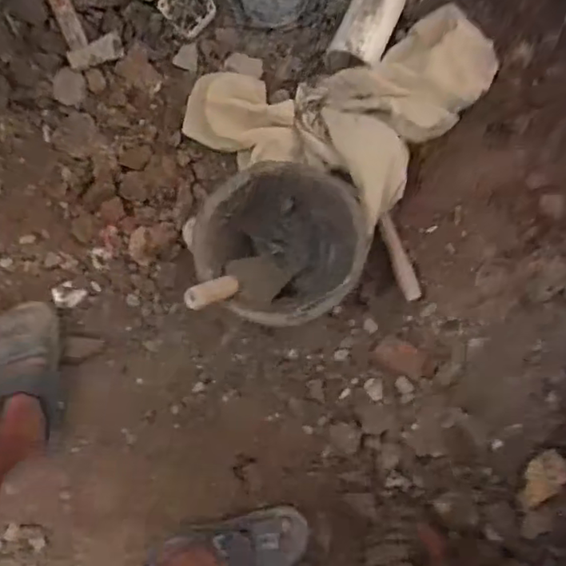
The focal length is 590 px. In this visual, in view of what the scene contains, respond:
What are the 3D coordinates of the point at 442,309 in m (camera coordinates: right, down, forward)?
(0.273, 0.045, 1.008)

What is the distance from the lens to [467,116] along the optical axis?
3.451ft

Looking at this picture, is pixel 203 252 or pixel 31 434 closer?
pixel 203 252

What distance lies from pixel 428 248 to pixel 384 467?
0.387 meters

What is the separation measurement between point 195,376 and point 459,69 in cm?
68.7

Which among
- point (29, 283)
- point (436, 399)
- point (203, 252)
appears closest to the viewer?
point (203, 252)

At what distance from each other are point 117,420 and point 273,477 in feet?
0.983

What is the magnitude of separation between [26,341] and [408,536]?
2.416 ft

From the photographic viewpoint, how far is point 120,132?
1106 mm

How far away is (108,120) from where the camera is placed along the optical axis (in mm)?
1116

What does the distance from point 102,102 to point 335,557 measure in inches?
36.86

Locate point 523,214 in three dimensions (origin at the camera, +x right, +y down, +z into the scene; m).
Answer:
(0.410, -0.117, 1.001)

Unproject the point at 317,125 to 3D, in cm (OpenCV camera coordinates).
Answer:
(6.2, -28.0, 103.3)

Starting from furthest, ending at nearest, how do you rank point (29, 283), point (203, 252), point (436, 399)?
point (29, 283) > point (436, 399) > point (203, 252)

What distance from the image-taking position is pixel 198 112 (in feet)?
3.508

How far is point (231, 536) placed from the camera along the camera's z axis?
3.272ft

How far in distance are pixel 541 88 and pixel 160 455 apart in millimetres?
924

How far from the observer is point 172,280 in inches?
41.26

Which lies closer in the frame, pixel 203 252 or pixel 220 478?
pixel 203 252

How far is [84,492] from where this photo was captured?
1065mm

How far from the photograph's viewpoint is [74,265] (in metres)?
1.095

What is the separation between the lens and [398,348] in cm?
100.5
